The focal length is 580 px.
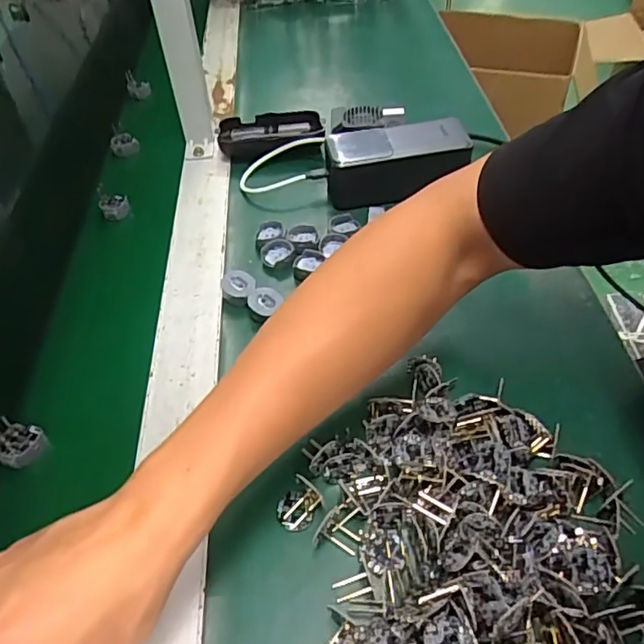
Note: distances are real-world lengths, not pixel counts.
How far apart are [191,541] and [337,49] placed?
0.826 m

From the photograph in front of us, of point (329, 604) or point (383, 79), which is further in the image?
point (383, 79)

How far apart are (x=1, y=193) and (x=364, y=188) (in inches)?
31.83

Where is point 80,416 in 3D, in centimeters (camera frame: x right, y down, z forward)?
(-40.5, 15.9, 98.0)

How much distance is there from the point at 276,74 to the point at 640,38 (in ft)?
5.288

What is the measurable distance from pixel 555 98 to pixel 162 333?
4.378ft

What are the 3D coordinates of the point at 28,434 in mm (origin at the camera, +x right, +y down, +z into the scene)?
(-199, 76, 397)

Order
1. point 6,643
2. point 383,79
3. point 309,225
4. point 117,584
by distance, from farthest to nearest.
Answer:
1. point 383,79
2. point 309,225
3. point 117,584
4. point 6,643

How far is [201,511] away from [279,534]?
0.271ft

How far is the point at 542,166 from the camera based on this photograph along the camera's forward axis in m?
0.289

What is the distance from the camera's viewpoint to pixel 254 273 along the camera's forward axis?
48.4 cm

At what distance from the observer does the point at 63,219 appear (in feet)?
3.645

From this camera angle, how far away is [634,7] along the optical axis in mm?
1856

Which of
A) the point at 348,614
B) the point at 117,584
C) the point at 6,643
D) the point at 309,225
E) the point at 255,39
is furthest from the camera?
the point at 255,39

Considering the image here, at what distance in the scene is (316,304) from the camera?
311 mm

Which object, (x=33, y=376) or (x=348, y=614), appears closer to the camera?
(x=348, y=614)

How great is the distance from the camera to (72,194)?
1.109 meters

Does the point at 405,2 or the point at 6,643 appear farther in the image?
the point at 405,2

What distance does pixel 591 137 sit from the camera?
270 mm

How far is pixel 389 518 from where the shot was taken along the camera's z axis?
13.27 inches

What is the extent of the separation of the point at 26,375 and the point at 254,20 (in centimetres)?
65.7

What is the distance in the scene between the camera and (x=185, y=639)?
11.91 inches

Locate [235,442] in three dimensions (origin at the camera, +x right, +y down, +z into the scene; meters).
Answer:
(-0.042, 0.058, 0.280)
